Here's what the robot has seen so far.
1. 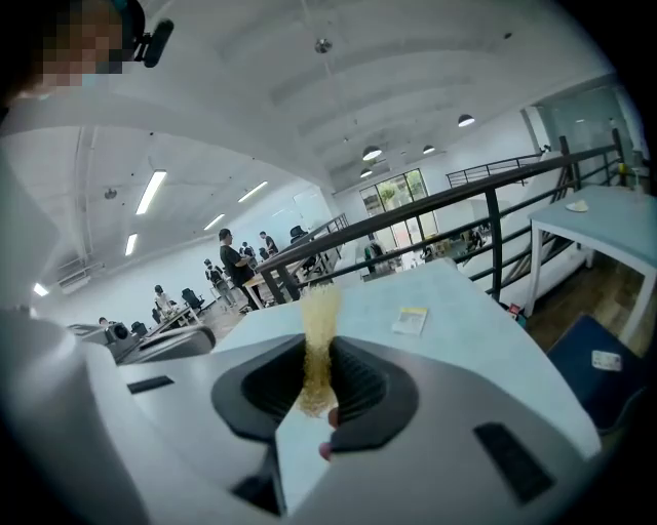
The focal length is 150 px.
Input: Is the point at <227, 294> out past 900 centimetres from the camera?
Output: No
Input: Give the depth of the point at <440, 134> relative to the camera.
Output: 369.7 centimetres
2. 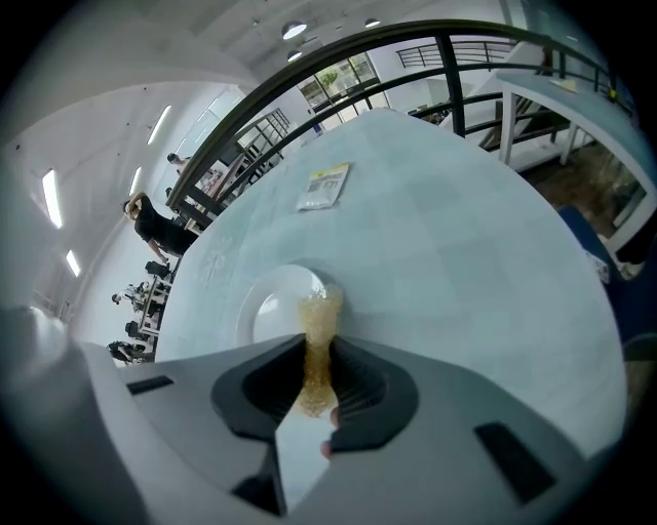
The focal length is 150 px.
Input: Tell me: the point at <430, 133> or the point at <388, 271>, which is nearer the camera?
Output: The point at <388, 271>
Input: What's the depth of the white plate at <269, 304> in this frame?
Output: 20.3 centimetres
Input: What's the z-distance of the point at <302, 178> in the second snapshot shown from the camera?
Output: 32.6 centimetres
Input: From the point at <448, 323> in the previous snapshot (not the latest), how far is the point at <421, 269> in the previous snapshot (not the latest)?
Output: 33.2 centimetres
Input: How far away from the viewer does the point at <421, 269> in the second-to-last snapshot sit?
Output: 60.8 centimetres
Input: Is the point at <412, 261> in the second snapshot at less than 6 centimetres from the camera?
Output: No
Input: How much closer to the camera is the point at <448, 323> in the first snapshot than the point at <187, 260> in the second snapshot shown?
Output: 32.8 centimetres
